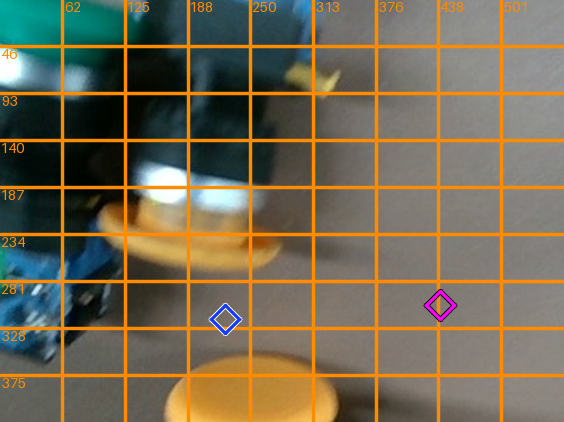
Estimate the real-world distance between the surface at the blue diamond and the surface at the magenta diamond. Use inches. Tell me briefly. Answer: Looks like 2 in.
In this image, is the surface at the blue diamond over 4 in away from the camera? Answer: Yep.
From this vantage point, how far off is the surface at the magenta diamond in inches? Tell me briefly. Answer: Approximately 7 in.
